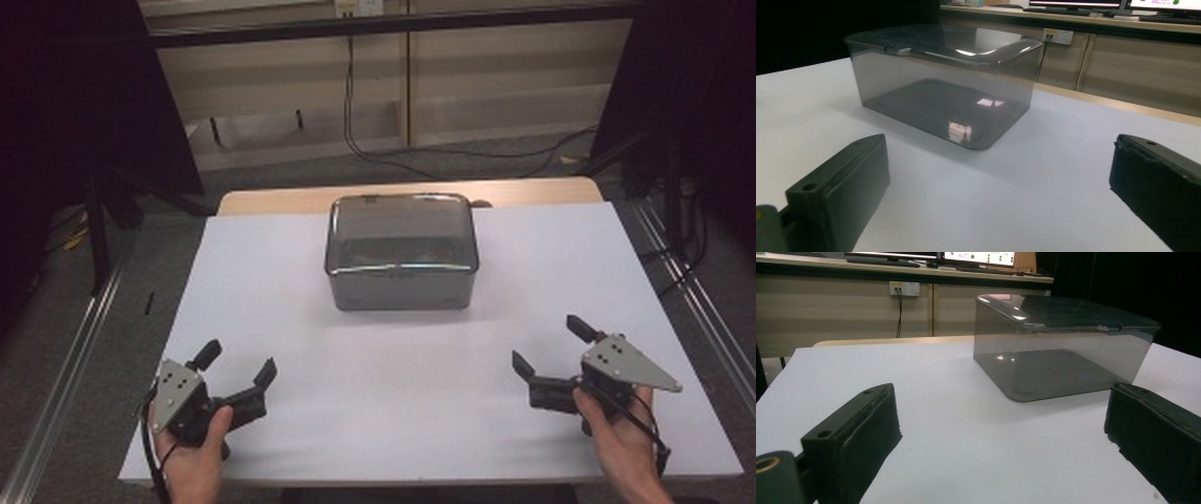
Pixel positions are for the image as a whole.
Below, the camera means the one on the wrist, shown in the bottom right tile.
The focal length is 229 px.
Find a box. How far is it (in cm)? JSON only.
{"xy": [1064, 341], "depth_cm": 26.3}
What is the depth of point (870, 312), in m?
1.342
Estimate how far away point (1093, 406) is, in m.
0.297
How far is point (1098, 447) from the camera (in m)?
0.229
